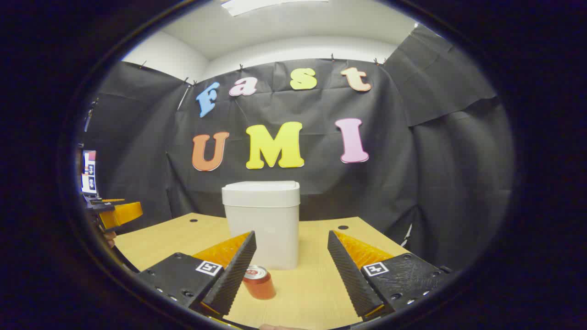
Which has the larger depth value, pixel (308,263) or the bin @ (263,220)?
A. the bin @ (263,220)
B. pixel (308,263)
B

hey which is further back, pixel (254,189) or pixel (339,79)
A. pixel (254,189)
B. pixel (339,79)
B

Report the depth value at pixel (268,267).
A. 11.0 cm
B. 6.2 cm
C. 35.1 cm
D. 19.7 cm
C

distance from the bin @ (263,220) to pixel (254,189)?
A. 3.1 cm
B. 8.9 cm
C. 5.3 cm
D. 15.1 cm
B

